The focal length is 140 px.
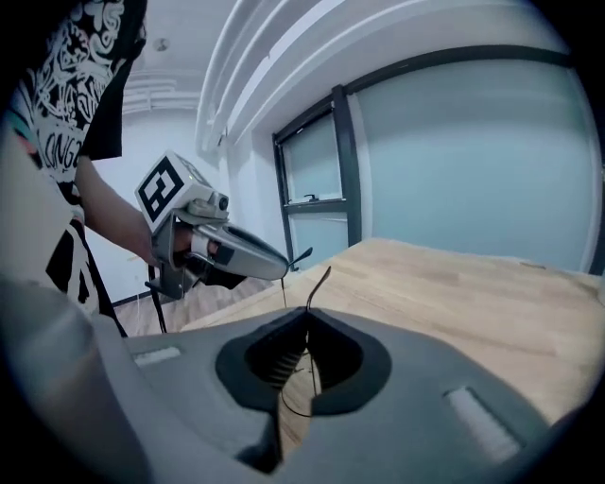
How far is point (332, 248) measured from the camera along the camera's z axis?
1.313 meters

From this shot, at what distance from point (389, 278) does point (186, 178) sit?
16.11 inches

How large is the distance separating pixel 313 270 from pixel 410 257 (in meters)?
0.310

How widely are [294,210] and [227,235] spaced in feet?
4.755

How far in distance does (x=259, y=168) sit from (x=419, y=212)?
1.512 m

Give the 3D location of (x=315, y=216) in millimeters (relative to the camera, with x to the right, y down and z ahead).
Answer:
(118, -218, 1390)

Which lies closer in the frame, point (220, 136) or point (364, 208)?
point (364, 208)

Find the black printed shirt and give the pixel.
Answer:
(57, 141)

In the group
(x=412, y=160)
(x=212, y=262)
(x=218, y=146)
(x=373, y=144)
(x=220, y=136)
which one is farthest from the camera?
(x=218, y=146)

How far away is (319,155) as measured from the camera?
1.166m

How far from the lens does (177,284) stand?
0.139 meters

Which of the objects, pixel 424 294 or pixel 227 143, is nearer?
pixel 424 294

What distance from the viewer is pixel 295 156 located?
141.0 cm

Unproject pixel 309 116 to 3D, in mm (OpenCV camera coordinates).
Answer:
(55, -1067, 1034)

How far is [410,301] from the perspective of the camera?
22.1cm

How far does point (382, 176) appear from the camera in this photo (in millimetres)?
830

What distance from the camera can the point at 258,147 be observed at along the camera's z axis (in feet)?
4.582

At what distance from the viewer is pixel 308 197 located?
4.493 feet
